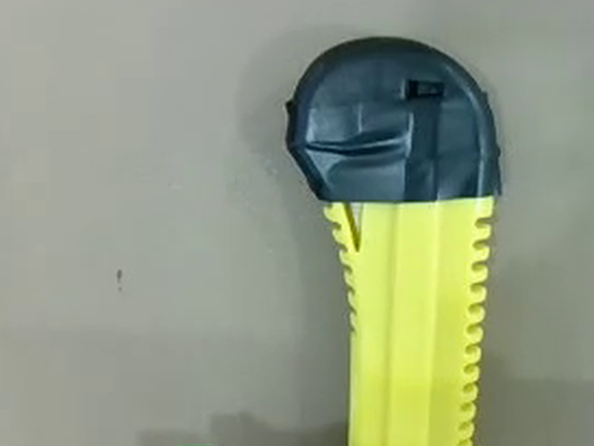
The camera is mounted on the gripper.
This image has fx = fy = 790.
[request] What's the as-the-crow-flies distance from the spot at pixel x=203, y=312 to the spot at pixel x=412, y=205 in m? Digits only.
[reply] 0.049
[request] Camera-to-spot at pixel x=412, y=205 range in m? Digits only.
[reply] 0.134
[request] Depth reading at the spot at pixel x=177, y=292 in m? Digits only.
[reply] 0.157
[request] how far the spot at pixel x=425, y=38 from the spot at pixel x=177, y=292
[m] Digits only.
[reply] 0.069
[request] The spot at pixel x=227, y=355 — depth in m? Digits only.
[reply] 0.157
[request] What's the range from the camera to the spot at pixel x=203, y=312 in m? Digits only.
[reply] 0.157
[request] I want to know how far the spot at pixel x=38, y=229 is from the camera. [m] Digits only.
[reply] 0.159
